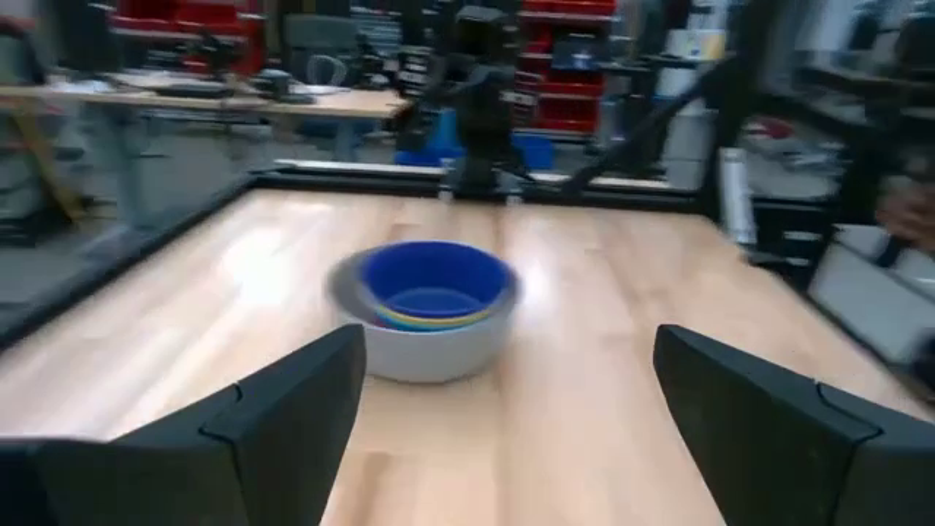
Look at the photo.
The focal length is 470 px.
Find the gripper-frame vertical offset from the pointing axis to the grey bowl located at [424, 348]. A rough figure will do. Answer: Go 11 centimetres down.
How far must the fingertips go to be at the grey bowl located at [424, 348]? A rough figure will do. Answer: I estimate 23 centimetres.
